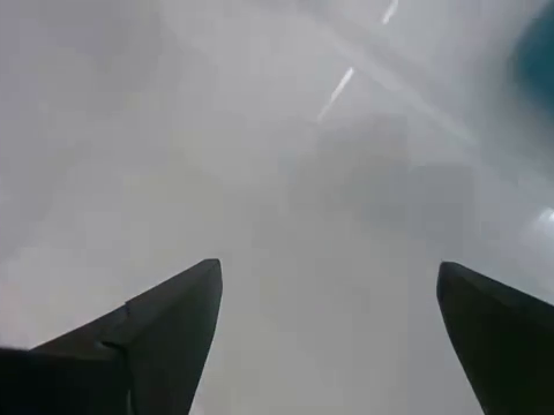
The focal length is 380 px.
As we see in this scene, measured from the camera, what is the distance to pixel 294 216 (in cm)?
21.5

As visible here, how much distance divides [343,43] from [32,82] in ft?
0.640

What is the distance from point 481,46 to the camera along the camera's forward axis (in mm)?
177

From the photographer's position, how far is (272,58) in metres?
0.204

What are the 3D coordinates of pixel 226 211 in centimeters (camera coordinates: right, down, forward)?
(-2.9, 0.2, 22.5)

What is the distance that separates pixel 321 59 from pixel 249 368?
19.0cm

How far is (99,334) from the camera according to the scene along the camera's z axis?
6.4cm

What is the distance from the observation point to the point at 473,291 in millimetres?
86

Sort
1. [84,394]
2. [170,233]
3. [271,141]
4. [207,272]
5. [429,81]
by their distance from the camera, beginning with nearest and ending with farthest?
[84,394] → [207,272] → [429,81] → [271,141] → [170,233]

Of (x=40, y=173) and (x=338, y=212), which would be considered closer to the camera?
(x=338, y=212)

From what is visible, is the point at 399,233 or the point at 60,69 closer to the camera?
the point at 399,233

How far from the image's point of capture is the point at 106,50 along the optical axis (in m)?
0.228

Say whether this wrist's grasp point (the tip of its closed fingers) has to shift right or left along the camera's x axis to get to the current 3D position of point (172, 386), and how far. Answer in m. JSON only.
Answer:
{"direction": "left", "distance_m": 0.038}

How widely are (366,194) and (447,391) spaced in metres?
0.124

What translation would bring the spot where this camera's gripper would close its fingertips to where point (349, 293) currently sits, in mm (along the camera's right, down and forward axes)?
(25, 30, 106)

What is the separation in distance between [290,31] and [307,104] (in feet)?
0.128

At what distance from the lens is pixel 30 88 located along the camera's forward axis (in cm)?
24.5

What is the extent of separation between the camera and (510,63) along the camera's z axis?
0.175 metres

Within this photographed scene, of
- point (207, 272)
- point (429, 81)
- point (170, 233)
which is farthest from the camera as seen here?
point (170, 233)

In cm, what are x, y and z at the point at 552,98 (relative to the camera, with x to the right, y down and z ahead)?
(13.3, -5.3, 17.3)

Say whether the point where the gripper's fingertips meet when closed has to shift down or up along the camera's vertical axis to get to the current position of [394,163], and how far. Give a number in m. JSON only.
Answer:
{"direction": "up", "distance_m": 0.043}

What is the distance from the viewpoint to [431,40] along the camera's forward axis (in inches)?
7.19

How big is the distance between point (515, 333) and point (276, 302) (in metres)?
0.165

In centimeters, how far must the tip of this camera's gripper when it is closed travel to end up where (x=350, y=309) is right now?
11.8

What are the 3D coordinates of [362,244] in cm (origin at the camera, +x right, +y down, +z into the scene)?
(4.8, 2.1, 20.8)

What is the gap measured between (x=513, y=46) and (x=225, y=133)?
0.154m

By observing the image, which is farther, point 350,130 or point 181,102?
point 181,102
